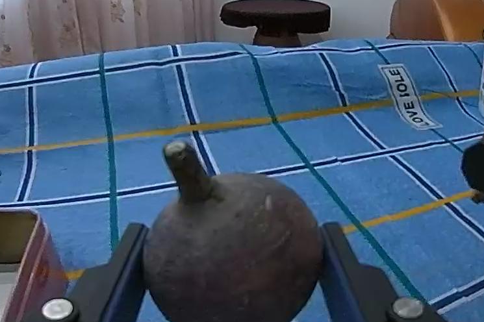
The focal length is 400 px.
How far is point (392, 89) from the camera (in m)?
0.405
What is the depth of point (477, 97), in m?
0.422
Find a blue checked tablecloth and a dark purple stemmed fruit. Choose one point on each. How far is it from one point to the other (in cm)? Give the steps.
Blue checked tablecloth: at (375, 182), depth ≈ 29.1 cm
Dark purple stemmed fruit: at (233, 266), depth ≈ 8.6 cm
Offset in the image plane ≈ 11.0 cm
Depth offset = 29.1 - 8.6 = 20.5 cm
Straight-line distance = √(offset in the image plane² + depth offset²) = √(11.0² + 20.5²) = 23.3 cm
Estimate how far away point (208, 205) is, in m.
0.095
